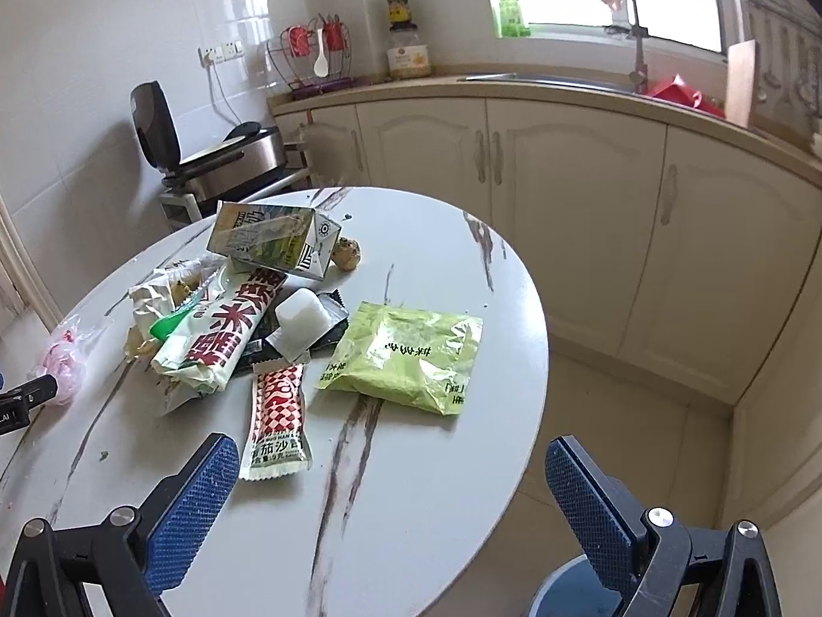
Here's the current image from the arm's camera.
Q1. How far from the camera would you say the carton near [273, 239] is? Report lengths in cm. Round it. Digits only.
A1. 26

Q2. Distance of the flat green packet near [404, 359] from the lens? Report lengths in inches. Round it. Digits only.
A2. 8

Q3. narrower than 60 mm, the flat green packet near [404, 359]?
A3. No

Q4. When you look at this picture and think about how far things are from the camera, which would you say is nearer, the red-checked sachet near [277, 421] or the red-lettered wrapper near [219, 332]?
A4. red-checked sachet

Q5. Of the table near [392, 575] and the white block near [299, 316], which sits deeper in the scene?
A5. white block

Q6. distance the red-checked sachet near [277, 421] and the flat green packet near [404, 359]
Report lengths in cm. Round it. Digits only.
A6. 8

